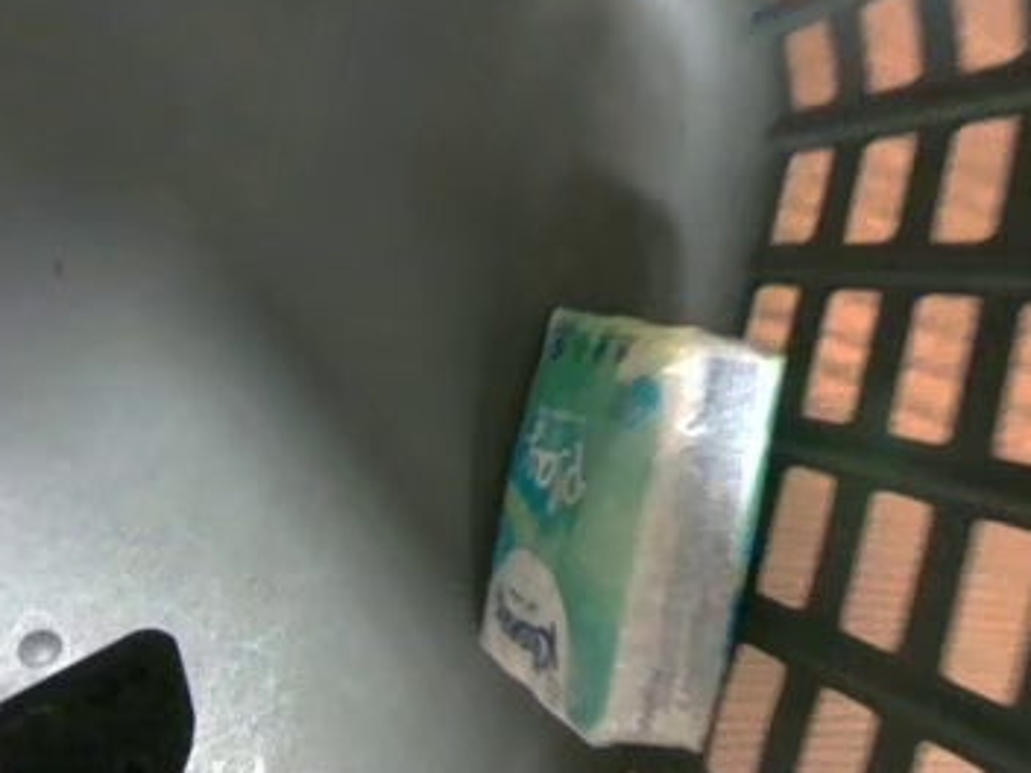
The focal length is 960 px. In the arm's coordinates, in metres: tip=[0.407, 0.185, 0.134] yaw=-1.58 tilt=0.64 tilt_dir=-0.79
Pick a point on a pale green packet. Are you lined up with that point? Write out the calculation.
Pale green packet: at (637, 469)
Where the gripper would land if it went straight down: (380, 503)
Error right in the image ≈ 0.034 m
Error up in the image ≈ 0.011 m
Image right, in the arm's axes = (cos(yaw), sin(yaw)) = (cos(-1.58), sin(-1.58)) = (-0.009, -1.000)
Image up, in the arm's axes = (-sin(yaw), cos(yaw)) = (1.000, -0.009)
Move = error right × image right + error up × image up = 0.034 × (-0.009, -1.000) + 0.011 × (1.000, -0.009) = (0.011, -0.034) m
New position = tip + move = (0.407, 0.185) + (0.011, -0.034) = (0.418, 0.151) m
Distance to move = √(0.011² + (-0.034)²) = 0.036 m
Lined up (within 0.02 m)? 0.036 ≥ 0.02, so no
